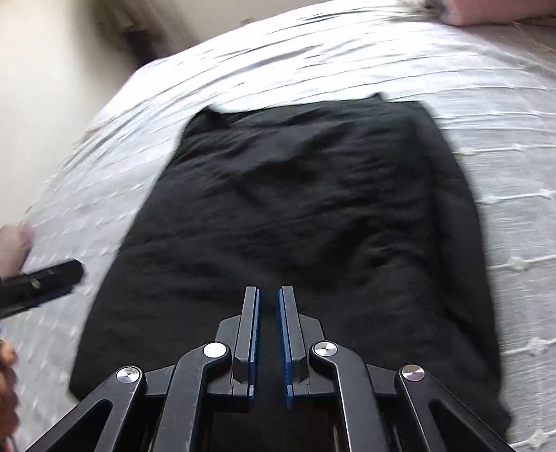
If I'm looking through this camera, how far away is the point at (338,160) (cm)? 18.9 cm
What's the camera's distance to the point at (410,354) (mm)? 112 mm
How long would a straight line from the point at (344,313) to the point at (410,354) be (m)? 0.041 m
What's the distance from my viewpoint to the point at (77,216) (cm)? 49.5 cm
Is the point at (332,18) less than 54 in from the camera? yes
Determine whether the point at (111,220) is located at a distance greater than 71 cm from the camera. no
